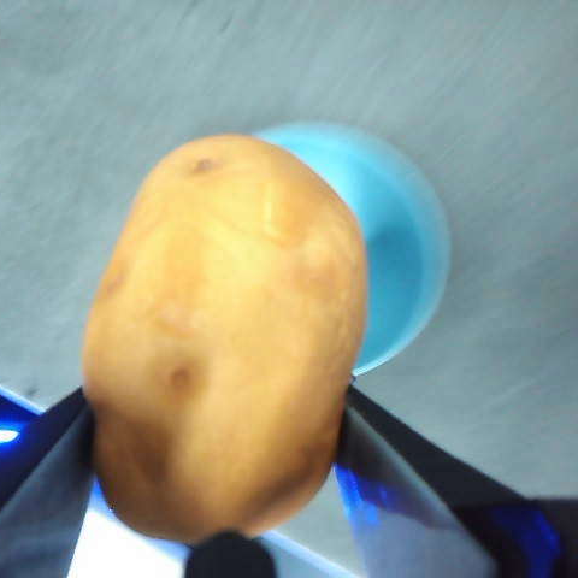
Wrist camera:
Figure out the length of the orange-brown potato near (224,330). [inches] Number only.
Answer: 3.2
